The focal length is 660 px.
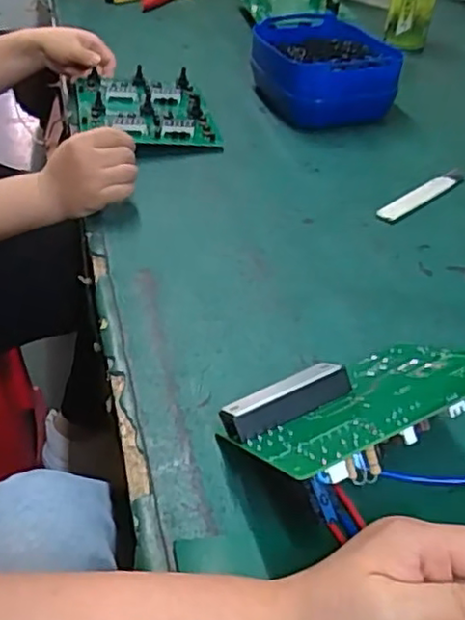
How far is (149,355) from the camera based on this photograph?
51.4cm

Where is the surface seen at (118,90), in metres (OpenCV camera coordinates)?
(-0.151, -0.288, 0.852)

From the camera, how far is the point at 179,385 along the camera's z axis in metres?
0.49

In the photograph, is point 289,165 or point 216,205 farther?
point 289,165

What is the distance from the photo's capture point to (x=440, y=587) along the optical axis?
30.1cm

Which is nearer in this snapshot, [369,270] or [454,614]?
[454,614]

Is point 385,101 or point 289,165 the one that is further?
point 385,101

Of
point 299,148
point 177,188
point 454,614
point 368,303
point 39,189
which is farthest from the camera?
point 299,148

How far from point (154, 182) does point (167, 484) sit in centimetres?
40.3

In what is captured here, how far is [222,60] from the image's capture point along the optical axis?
44.11 inches

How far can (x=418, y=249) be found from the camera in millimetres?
646

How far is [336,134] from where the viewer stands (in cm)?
84.5

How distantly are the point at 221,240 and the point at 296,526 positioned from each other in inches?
12.56

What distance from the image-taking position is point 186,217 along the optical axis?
2.220 ft

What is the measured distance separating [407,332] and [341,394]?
152mm

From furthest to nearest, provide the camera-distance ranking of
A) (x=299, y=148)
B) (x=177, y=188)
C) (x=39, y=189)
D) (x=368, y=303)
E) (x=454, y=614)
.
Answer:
1. (x=299, y=148)
2. (x=177, y=188)
3. (x=39, y=189)
4. (x=368, y=303)
5. (x=454, y=614)

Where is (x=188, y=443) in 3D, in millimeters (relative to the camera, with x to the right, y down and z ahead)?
(-31, 91, 448)

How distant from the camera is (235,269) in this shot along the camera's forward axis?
23.91 inches

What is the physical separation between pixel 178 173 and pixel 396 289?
289 mm

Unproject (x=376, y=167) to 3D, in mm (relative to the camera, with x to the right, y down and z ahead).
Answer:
(162, -163, 768)

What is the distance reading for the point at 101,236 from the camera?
0.64 m

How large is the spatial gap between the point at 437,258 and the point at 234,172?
24.8cm

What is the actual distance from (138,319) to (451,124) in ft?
1.78
